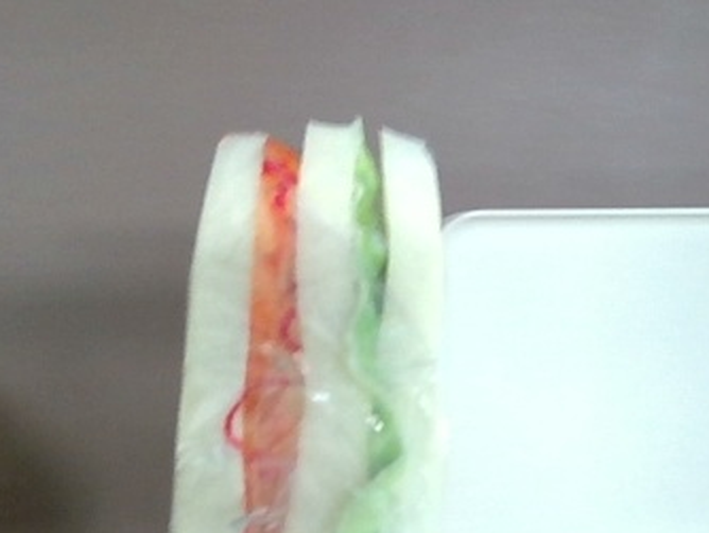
Q1. how far away is the spot at pixel (198, 134) from the sandwich at (308, 461)
Give it in centimetres.
A1. 34.2

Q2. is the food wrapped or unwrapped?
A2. wrapped in clear plastic

Q3. For the spot at pixel (198, 134) and the sandwich at (308, 461), how much farther from the camera is the first in centimetres?
A3. 32.1

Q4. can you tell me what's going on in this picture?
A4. a sandwich with three pale slices of bread sits on a grey-brown surface, with an orange-red filling in one gap and a green one in the other. next to it on the right is a plain white tray-like object with nothing visible on it.

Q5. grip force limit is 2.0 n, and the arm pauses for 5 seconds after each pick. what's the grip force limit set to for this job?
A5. the grip force limit is 2.0 n.

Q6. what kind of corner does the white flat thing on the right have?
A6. its visible corner is rounded.

